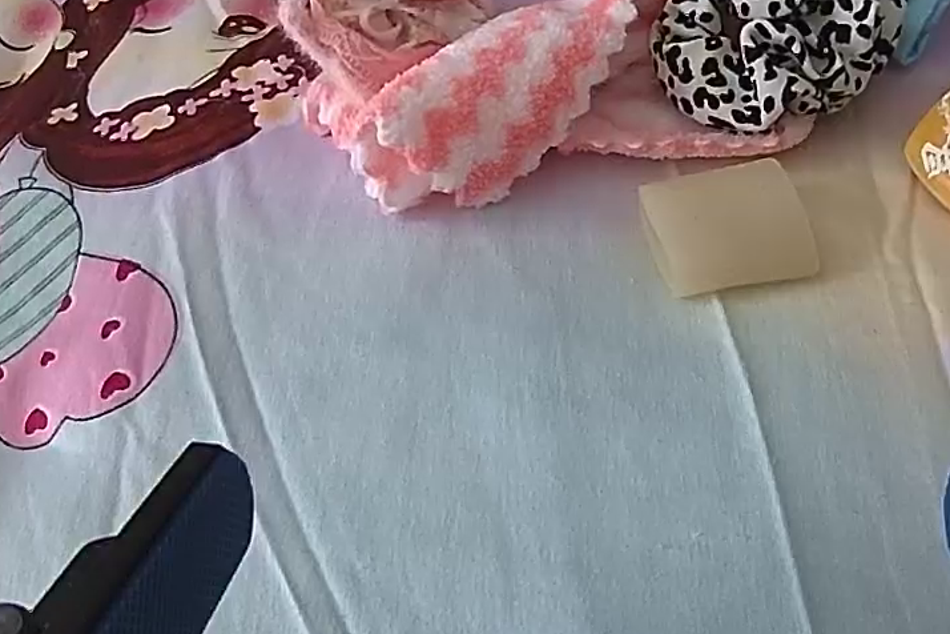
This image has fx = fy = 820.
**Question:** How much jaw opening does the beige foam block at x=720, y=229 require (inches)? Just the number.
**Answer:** 1.6

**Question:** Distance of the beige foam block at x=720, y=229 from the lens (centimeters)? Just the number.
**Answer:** 20.3

